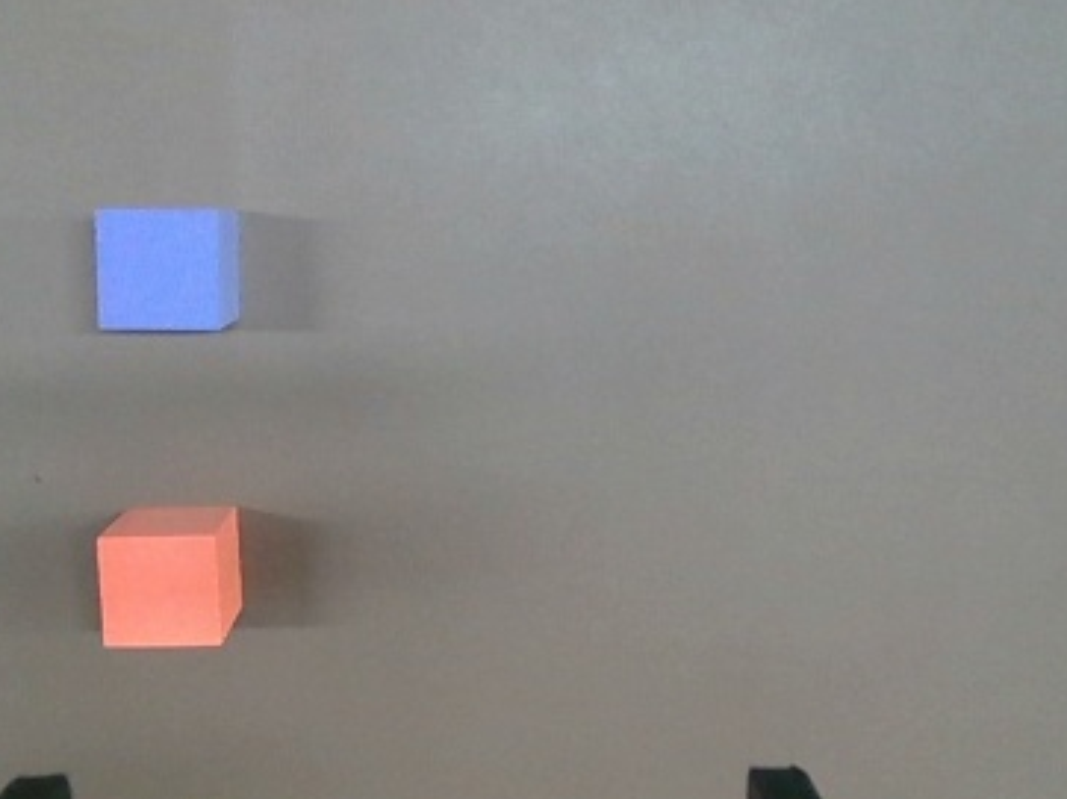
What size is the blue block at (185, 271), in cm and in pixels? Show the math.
Real size: about 6.8 cm
Endpoints: (98, 271), (237, 271)
Size in the image = 237 - 98 = 139 px
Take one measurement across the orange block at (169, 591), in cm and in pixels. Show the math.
Real size: about 7.4 cm
Endpoints: (169, 508), (169, 647)
Size in the image = 647 - 508 = 139 px
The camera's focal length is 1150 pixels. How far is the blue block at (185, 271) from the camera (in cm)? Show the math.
Depth = focal length * real size / size in the image = 1150 * 6.8 / 139 = 56.3 cm
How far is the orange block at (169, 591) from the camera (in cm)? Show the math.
Depth = focal length * real size / size in the image = 1150 * 7.4 / 139 = 61.2 cm
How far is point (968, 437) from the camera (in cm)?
65.4
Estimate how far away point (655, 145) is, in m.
0.62
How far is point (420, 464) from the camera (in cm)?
65.1
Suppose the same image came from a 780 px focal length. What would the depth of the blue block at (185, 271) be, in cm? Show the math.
Depth = focal length * real size / size in the image = 780 * 6.8 / 139 = 38.2 cm
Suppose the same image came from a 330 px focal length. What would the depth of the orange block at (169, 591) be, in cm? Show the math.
Depth = focal length * real size / size in the image = 330 * 7.4 / 139 = 17.6 cm
